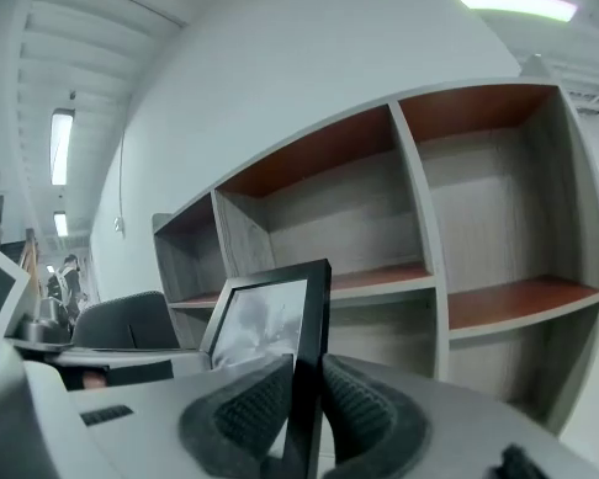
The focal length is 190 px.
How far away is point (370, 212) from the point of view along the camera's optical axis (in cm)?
32.0

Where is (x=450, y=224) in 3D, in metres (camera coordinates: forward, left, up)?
(0.255, -0.247, 0.031)

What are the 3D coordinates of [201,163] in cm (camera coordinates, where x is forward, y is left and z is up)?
(54.9, 31.2, 25.0)

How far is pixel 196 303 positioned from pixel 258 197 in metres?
0.275

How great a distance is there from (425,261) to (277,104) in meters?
0.465

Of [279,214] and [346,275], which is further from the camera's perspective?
[279,214]

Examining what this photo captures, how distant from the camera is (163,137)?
0.711 meters

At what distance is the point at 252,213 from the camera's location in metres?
0.399

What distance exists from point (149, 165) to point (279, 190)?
83.9 centimetres

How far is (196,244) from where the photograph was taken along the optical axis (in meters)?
0.565

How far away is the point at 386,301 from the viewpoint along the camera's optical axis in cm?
29.8

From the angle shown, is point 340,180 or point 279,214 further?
point 279,214

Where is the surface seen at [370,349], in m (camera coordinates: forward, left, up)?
(0.319, -0.144, -0.220)

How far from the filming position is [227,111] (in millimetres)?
496

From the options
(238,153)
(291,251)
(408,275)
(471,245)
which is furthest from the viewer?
(238,153)

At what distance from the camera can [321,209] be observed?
14.39 inches

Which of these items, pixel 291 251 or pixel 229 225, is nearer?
pixel 229 225

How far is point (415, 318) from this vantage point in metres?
0.280

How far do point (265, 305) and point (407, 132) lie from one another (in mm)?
228

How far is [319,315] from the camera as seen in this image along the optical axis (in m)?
0.119

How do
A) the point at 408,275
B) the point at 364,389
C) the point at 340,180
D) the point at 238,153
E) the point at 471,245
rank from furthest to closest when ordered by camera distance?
the point at 238,153 → the point at 340,180 → the point at 471,245 → the point at 408,275 → the point at 364,389

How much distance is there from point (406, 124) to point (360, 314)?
0.316m

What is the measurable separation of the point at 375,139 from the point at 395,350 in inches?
14.90
